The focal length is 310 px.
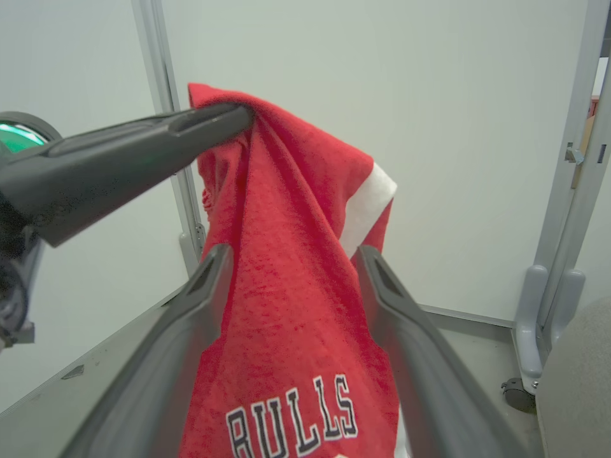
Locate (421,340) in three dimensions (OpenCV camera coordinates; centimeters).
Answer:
(2.7, 2.6, 7.4)

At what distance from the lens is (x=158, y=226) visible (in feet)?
2.86

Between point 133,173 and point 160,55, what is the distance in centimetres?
93.7

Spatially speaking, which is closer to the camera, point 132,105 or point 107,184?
point 107,184

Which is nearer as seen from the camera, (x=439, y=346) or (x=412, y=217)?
(x=439, y=346)

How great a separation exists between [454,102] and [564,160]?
0.23 m

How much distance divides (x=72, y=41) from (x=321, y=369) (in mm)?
826

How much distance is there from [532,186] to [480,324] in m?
0.38

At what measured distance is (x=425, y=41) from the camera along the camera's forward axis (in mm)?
635

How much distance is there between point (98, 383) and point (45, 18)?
827mm

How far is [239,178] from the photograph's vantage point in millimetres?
125

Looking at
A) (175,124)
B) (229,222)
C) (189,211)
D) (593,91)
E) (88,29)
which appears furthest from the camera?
(189,211)

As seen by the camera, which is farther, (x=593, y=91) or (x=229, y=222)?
(x=593, y=91)

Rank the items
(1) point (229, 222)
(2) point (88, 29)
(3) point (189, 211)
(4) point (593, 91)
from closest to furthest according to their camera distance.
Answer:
(1) point (229, 222) < (4) point (593, 91) < (2) point (88, 29) < (3) point (189, 211)

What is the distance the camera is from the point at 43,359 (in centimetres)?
63.1

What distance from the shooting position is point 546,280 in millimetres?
706

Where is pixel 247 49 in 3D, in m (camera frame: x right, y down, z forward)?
(-0.148, -0.456, 0.777)

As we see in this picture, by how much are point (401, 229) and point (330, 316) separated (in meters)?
0.70

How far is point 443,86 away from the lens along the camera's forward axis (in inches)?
25.79

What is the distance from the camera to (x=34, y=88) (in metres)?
0.55

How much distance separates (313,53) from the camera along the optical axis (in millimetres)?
723

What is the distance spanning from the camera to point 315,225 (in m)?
0.14

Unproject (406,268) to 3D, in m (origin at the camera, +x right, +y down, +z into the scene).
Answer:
(0.260, 0.102, 0.829)
